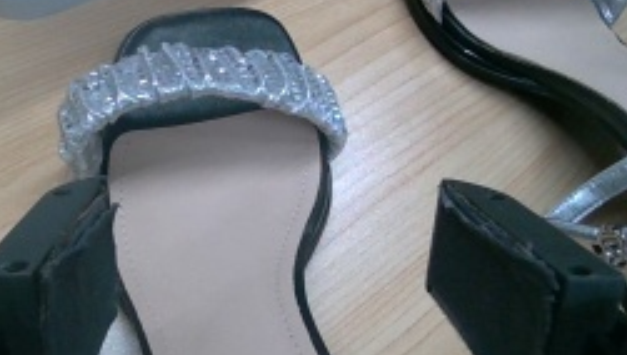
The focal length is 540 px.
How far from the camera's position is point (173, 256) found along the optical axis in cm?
16.3

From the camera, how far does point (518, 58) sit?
252mm

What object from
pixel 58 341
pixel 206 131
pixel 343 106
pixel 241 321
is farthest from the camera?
pixel 343 106

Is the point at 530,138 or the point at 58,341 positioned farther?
the point at 530,138

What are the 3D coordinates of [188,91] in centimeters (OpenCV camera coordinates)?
(-3.7, -2.6, 16.0)

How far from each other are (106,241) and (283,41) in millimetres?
146

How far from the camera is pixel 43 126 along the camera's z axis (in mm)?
195

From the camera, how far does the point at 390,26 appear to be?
0.272 meters

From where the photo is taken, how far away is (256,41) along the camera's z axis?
0.707 ft

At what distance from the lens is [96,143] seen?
165 millimetres

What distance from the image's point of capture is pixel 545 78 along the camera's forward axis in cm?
24.8

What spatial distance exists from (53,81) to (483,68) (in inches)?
7.32

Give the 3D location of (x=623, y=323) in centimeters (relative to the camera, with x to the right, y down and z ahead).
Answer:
(4.2, 2.0, 7.8)

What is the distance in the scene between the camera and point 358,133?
23.3 centimetres

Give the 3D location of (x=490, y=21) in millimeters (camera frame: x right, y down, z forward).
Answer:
(79, -71, 267)

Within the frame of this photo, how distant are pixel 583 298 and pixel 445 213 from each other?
3.3 centimetres

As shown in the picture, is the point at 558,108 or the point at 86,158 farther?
the point at 558,108

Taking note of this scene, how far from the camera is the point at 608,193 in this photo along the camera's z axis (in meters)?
0.217

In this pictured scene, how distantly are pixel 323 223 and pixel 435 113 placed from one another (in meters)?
0.083

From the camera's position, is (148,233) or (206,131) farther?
(206,131)

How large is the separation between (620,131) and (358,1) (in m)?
0.127

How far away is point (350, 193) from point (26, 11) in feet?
0.499

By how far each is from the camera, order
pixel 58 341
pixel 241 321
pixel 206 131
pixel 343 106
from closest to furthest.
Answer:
pixel 58 341
pixel 241 321
pixel 206 131
pixel 343 106
